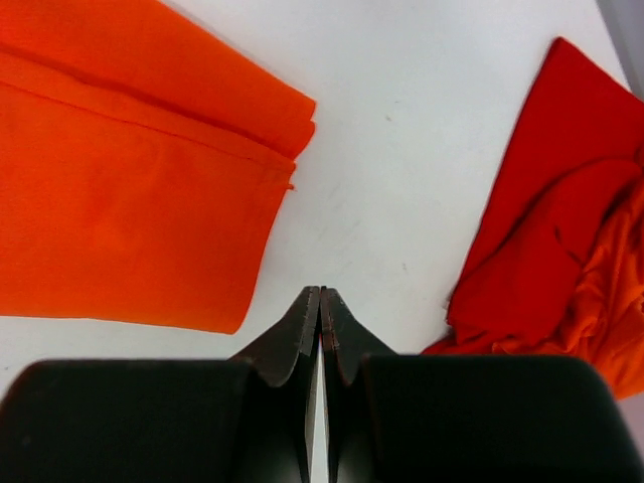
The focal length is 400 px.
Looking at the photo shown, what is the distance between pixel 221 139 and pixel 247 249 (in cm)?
7.0

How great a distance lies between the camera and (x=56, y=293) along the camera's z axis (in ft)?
0.693

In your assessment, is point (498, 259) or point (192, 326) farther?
point (498, 259)

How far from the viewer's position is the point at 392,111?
25.6cm

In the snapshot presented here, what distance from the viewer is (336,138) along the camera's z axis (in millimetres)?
246

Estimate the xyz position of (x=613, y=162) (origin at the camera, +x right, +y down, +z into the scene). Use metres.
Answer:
(0.273, -0.072, 0.363)

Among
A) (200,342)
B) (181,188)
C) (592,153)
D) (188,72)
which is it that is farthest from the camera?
(592,153)

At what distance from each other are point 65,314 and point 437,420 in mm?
242

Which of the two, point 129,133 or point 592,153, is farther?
point 592,153

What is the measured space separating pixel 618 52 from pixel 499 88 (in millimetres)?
137

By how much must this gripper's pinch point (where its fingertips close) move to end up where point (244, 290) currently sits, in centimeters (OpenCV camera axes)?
(-4.9, 1.2, 11.1)

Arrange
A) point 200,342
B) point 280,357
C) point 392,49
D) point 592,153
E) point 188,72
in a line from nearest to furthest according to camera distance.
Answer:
point 280,357 → point 188,72 → point 392,49 → point 200,342 → point 592,153

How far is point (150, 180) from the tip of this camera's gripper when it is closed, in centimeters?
11.7

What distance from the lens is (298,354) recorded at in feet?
0.270

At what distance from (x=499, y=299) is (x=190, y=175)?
0.264 metres

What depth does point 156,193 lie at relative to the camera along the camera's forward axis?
21.0 centimetres

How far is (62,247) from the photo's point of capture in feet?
0.666

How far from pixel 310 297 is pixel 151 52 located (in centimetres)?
14.0

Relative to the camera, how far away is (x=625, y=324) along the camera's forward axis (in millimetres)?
324

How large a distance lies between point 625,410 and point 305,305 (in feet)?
1.354

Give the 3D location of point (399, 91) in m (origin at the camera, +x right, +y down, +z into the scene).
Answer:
(0.052, -0.095, 0.252)

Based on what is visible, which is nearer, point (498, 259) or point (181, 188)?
point (181, 188)

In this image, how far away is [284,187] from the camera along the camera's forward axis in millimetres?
242

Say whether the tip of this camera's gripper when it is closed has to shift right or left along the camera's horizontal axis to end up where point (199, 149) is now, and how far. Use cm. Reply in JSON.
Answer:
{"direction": "left", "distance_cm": 6.3}

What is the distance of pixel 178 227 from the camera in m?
0.222

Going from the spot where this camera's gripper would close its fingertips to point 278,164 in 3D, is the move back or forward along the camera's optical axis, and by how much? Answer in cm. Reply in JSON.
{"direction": "forward", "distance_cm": 8.3}

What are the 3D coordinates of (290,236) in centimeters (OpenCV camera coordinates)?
(-1.9, -0.2, 26.2)
